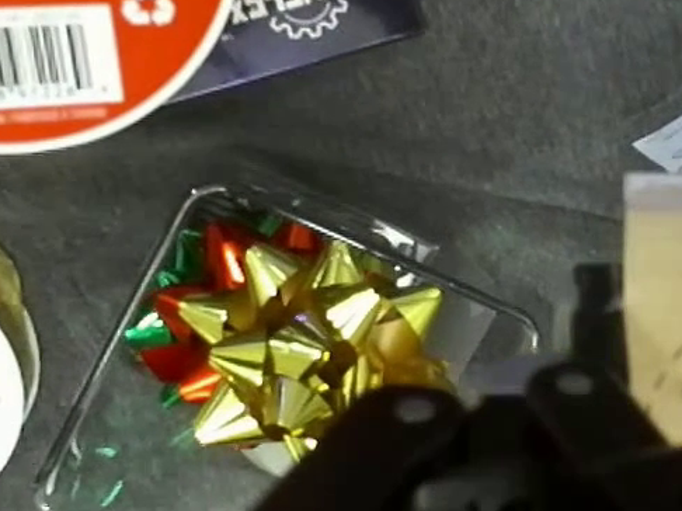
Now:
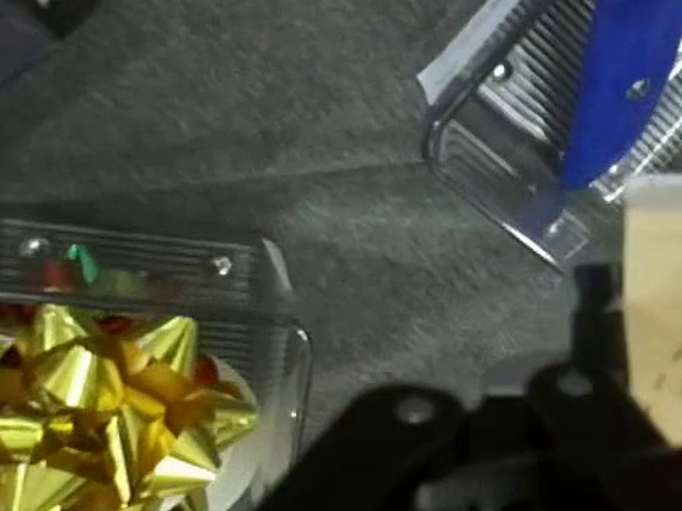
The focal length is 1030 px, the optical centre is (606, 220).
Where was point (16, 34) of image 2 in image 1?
[391, 13]
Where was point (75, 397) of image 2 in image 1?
[349, 332]
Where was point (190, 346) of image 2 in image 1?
[431, 314]
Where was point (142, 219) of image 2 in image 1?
[351, 195]
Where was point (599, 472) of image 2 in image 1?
on the gripper
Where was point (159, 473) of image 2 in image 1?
hidden
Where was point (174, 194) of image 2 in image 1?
[387, 181]
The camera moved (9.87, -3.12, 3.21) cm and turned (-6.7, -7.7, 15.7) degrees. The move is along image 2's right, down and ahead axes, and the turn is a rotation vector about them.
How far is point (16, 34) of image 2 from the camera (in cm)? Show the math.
Match in image 1: (391, 13)
Lens distortion: small
With the camera's turn undone = (391, 13) rotated by (6.7, 7.7, -15.7) degrees = (463, -60)
Disparity in x = 463 - 16 = 447 px
Pixels from centre = 463 - 606 = -143 px
Depth = (focal length * move right - pixels from centre * move ahead) / disparity = (1030 * 9.87 - (-143) * 3.21) / 447 = (10166.1 - (-459.03)) / 447 = 10625.13 / 447 = 23.8 cm
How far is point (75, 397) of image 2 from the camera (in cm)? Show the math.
Match in image 1: (349, 332)
Lens distortion: small
With the camera's turn undone = (349, 332) rotated by (6.7, 7.7, -15.7) degrees = (514, 256)
Disparity in x = 514 - 75 = 439 px
Pixels from centre = 514 - 606 = -92 px
Depth = (focal length * move right - pixels from centre * move ahead) / disparity = (1030 * 9.87 - (-92) * 3.21) / 439 = (10166.1 - (-295.32)) / 439 = 10461.42 / 439 = 23.8 cm
